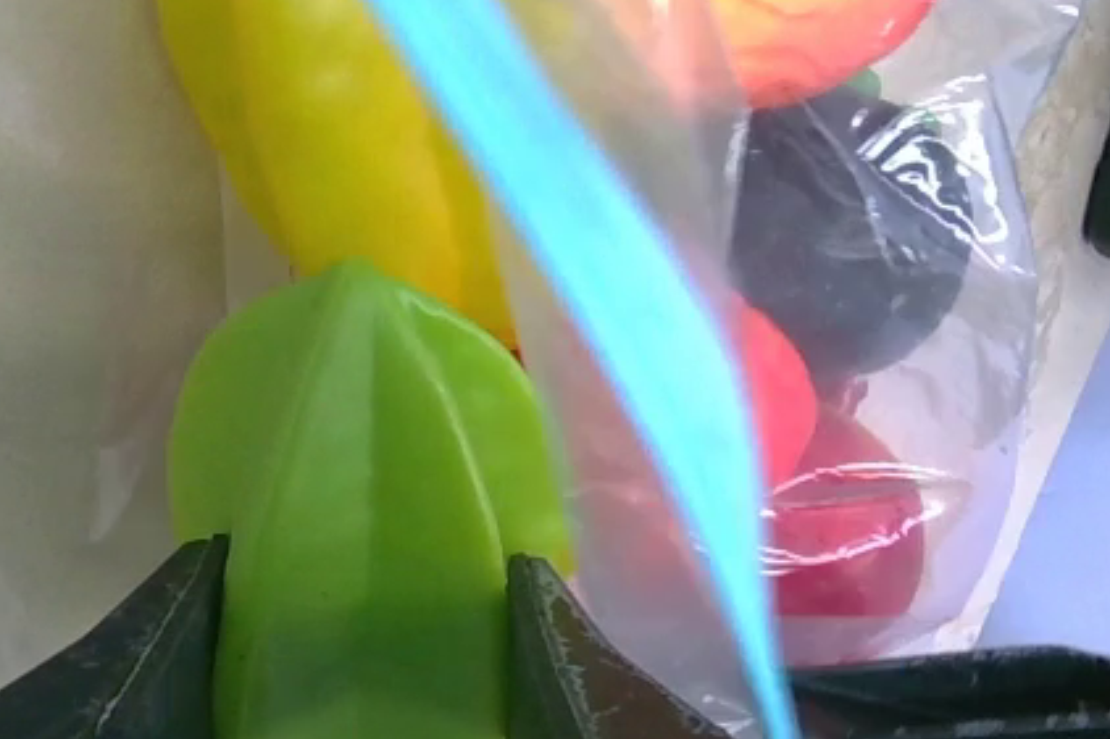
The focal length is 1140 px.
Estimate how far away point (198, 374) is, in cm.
14.7
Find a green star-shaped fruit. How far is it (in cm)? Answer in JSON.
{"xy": [366, 540], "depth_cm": 13.1}
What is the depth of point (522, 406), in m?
0.142
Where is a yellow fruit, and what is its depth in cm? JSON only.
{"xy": [314, 93], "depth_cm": 14.5}
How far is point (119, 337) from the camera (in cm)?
17.8
